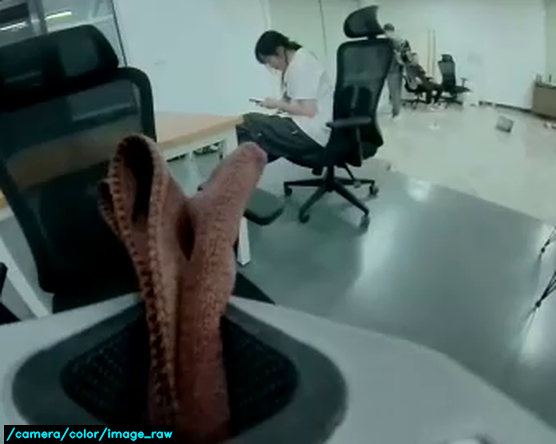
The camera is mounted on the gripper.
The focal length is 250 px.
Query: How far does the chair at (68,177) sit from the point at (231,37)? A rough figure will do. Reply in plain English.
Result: Measured point to point, the point at (231,37) and the chair at (68,177) are 3372 mm apart.
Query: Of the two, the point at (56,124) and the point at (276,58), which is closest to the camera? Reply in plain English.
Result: When the point at (56,124) and the point at (276,58) are compared by distance to the camera, the closer is the point at (56,124).
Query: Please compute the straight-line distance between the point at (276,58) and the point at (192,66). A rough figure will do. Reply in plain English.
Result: Going straight from the point at (276,58) to the point at (192,66) covers 1986 mm.
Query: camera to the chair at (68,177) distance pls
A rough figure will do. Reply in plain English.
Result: Measured from the camera, the chair at (68,177) is 463 mm away.
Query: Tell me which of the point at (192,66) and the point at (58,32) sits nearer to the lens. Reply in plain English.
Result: From the camera's viewpoint, the closer of the point at (192,66) and the point at (58,32) is the point at (58,32).
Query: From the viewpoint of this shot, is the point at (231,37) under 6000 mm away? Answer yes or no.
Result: Yes
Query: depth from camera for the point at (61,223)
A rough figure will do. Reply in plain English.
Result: The point at (61,223) has a depth from the camera of 471 mm.
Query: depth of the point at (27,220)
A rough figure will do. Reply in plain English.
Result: The point at (27,220) sits 403 mm from the camera.
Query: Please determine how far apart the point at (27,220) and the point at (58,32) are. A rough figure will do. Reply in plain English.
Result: The distance from the point at (27,220) to the point at (58,32) is 502 mm.
